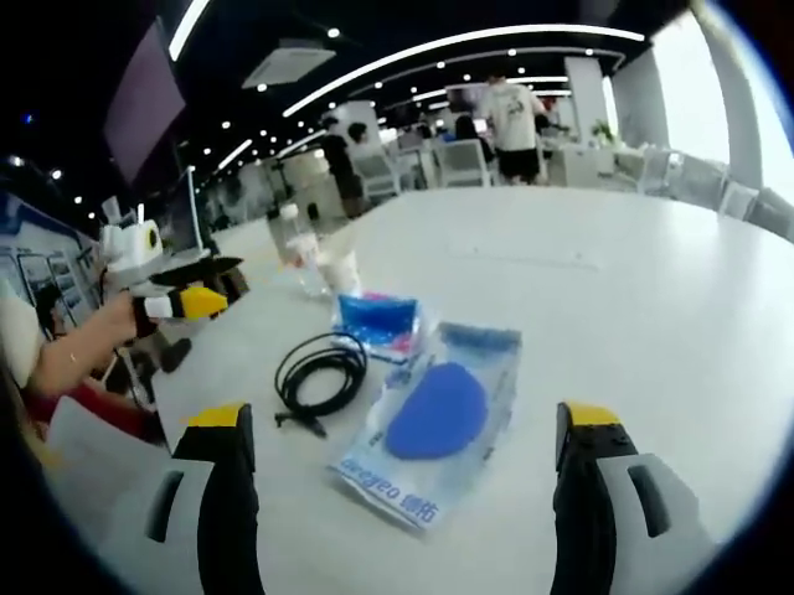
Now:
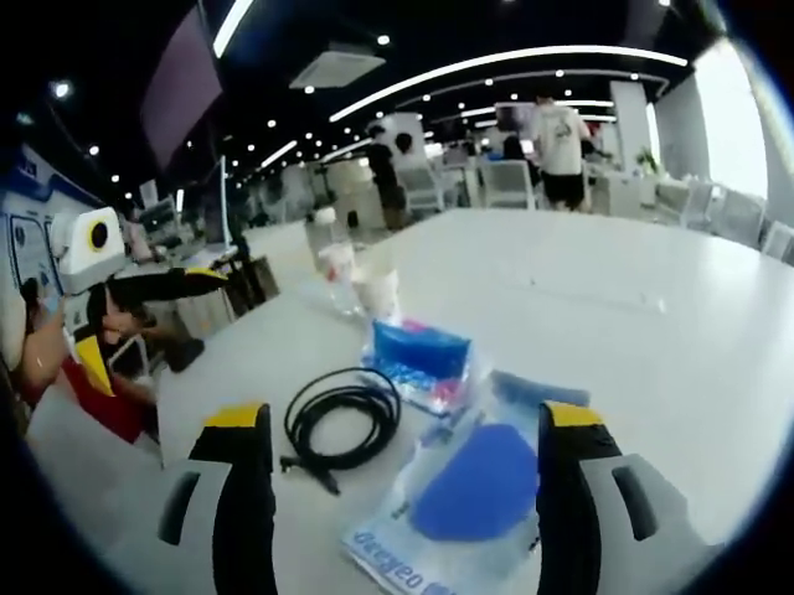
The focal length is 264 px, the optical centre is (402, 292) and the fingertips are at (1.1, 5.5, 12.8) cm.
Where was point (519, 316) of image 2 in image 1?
[464, 279]
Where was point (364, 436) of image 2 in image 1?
[340, 387]
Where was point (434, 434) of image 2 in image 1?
[396, 377]
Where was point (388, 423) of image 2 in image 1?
[358, 373]
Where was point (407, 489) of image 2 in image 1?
[379, 421]
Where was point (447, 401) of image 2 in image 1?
[404, 350]
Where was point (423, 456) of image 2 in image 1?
[389, 395]
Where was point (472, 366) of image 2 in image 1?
[422, 321]
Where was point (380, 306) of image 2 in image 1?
[343, 283]
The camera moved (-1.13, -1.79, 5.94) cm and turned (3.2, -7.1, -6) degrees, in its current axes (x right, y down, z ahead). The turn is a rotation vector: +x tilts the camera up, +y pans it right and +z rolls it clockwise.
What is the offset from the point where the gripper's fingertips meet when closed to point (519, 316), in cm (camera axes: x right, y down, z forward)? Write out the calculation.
Same point in image 1: (464, 279)
Lens distortion: too large to triangulate
Depth ≈ 33.3 cm
Right of the camera ≈ 15.9 cm
Down from the camera ≈ 3.3 cm
Offset = (right, down, depth) − fingertips = (15.9, 3.3, 33.3) − (1.1, 5.5, 12.8) = (14.8, -2.2, 20.5) cm
Between the fingers? no
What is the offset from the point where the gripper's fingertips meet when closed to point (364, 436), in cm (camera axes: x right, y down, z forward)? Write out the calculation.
Same point in image 1: (340, 387)
Lens distortion: too large to triangulate
Depth ≈ 21.8 cm
Right of the camera ≈ -3.6 cm
Down from the camera ≈ 13.5 cm
Offset = (right, down, depth) − fingertips = (-3.6, 13.5, 21.8) − (1.1, 5.5, 12.8) = (-4.7, 8.0, 9.0) cm
Between the fingers? no
